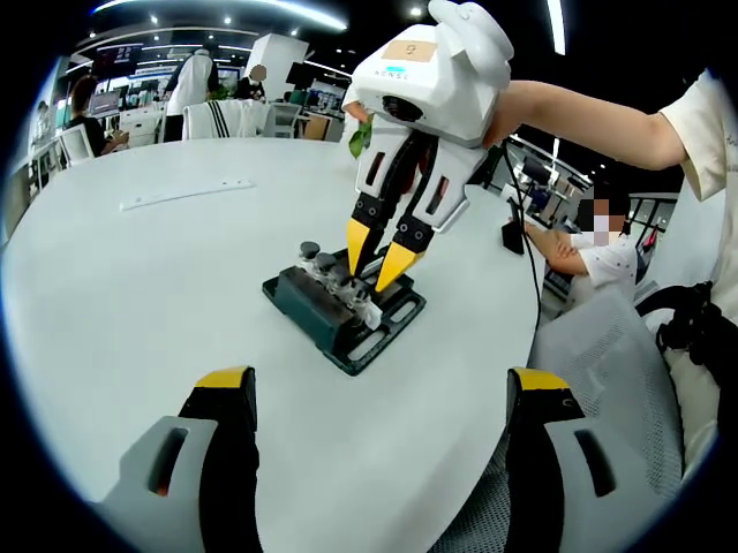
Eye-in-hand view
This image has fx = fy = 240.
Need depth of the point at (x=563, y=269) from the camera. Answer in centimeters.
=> 64.7
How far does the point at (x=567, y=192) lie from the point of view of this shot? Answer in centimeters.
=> 375.1
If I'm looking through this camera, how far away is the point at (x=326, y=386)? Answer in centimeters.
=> 17.9
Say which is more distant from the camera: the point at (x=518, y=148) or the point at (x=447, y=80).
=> point at (x=518, y=148)
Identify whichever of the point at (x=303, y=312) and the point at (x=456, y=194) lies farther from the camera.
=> point at (x=303, y=312)
